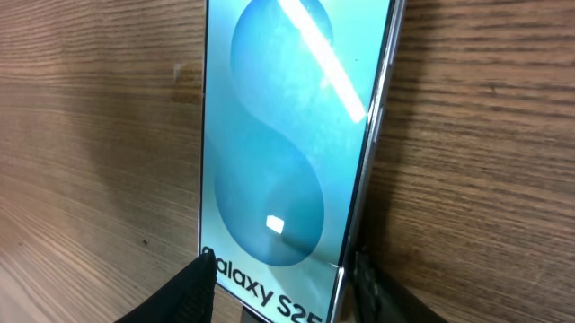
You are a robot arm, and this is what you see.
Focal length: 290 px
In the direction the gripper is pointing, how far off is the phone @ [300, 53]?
Roughly 1.7 cm.
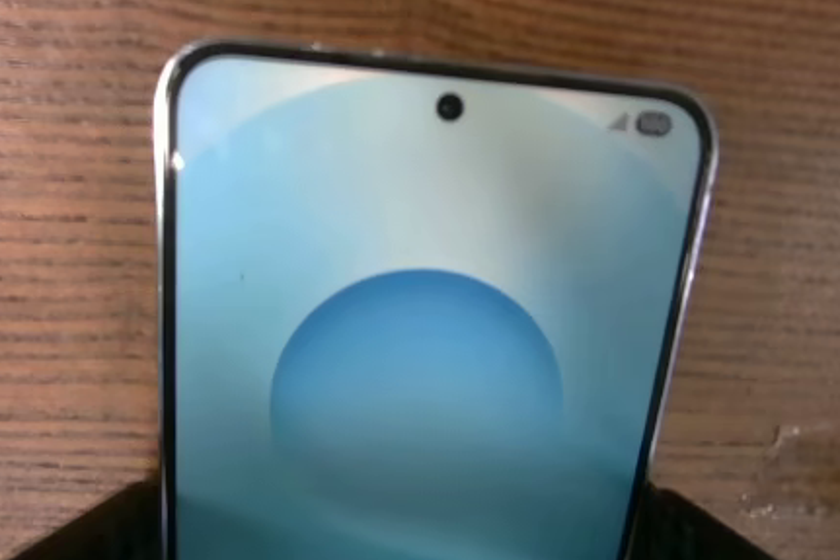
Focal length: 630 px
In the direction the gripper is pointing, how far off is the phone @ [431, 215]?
Roughly 0.8 cm.
